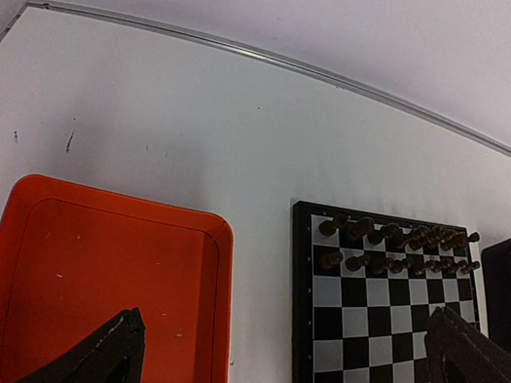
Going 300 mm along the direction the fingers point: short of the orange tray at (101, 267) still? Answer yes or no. No
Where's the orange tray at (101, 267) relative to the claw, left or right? Left
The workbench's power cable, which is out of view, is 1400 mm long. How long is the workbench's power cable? 1400 mm
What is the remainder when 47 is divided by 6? 5
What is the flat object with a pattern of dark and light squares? A chessboard
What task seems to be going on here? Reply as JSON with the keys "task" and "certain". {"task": "handling or setting up chess pieces on a board", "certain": false}
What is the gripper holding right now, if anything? Nothing
